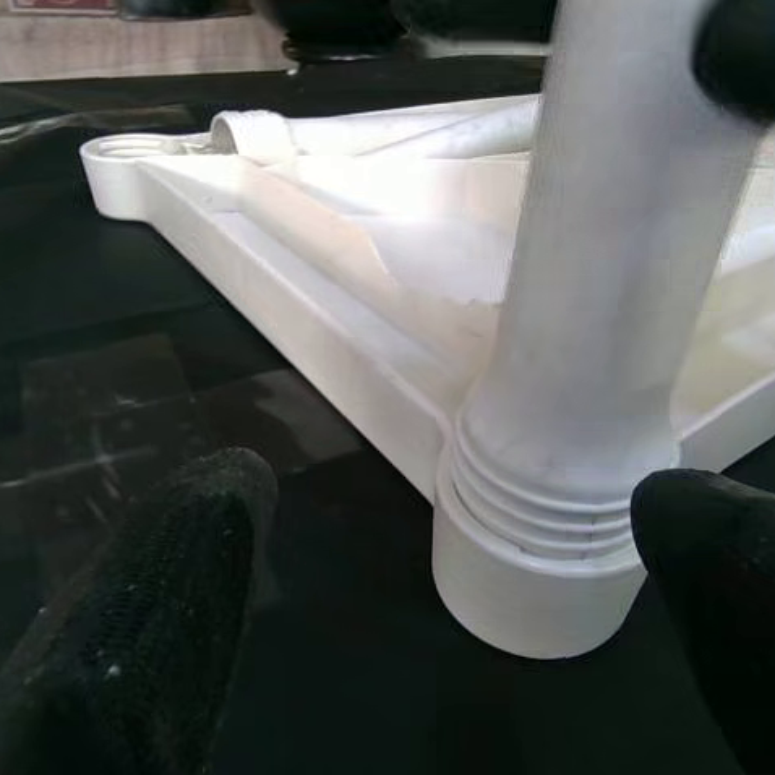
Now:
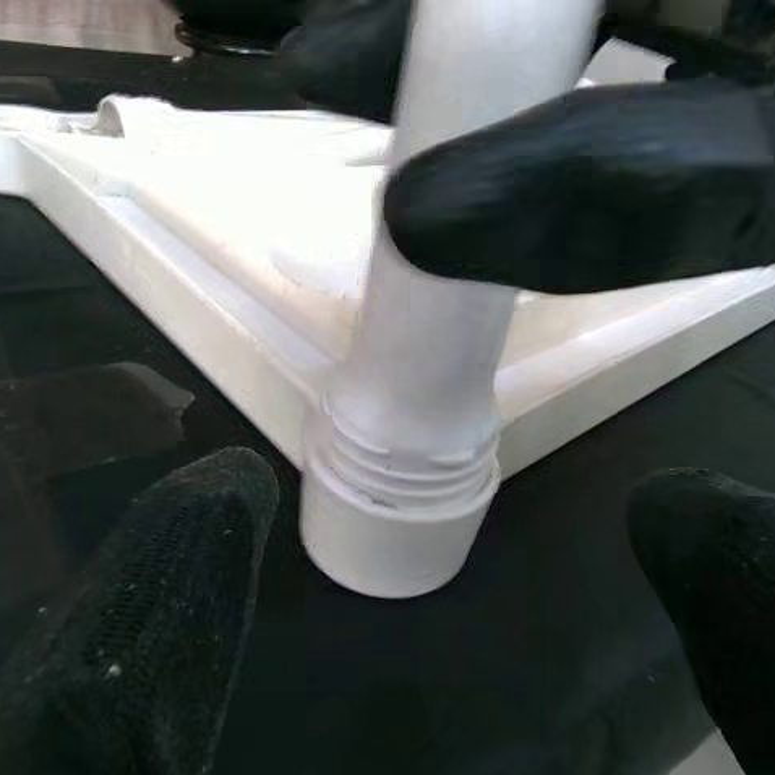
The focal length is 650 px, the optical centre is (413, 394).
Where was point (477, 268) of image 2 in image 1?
moved
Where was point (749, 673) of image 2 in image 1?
on the gripper
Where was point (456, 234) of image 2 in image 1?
moved
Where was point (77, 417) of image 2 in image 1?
[254, 427]
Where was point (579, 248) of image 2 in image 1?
moved
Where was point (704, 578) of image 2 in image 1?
on the gripper
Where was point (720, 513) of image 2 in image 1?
on the gripper
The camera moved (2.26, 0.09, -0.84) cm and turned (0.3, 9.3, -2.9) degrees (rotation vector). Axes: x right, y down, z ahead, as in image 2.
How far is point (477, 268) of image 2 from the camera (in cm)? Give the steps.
In image 1: it moved, so can't triangulate
Estimated depth ~ 7.2 cm
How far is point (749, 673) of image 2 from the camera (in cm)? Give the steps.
In image 1: it moves with the camera, so can't triangulate
Estimated depth ~ 7.2 cm
